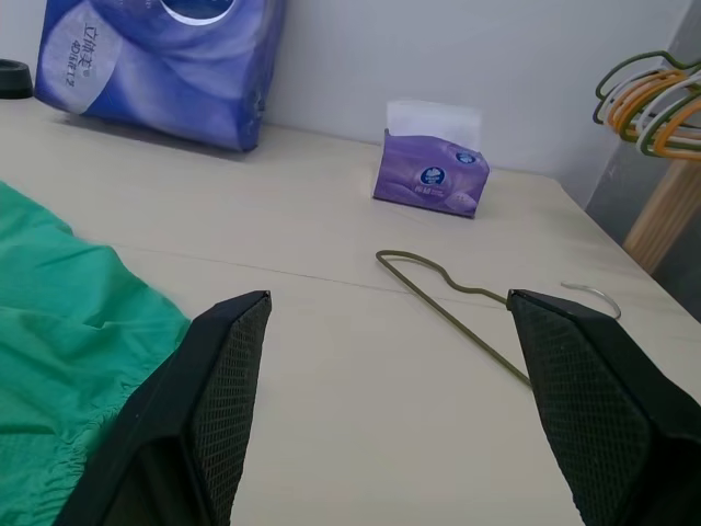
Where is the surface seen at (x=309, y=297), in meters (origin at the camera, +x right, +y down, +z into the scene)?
(-0.026, 0.024, 0.304)

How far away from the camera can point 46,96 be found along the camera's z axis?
1.562 ft

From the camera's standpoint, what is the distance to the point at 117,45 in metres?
0.467

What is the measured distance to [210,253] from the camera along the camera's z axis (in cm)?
32.5

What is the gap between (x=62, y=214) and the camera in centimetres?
33.1

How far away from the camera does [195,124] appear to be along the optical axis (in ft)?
1.569

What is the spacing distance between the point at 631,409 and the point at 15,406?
8.05 inches

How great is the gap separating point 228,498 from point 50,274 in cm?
21.8

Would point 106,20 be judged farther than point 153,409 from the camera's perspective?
Yes

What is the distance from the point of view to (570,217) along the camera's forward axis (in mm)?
554

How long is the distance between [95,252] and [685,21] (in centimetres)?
75.6

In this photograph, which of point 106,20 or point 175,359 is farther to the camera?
point 106,20

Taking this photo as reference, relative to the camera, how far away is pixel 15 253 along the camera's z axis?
24.9 centimetres

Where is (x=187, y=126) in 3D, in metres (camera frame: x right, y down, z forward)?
(-0.178, -0.153, 0.479)

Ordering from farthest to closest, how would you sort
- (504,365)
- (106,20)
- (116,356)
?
(106,20) → (504,365) → (116,356)

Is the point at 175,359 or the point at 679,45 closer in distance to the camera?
the point at 175,359

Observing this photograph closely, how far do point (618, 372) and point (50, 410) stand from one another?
0.196 meters

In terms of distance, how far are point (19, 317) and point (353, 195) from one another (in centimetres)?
34.9

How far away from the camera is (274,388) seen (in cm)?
22.6

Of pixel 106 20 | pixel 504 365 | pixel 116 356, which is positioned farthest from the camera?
pixel 106 20

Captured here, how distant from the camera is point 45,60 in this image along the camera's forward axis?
468 mm

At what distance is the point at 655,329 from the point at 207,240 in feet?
1.225

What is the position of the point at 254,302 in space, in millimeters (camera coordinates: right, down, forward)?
(-20, 9, 95)
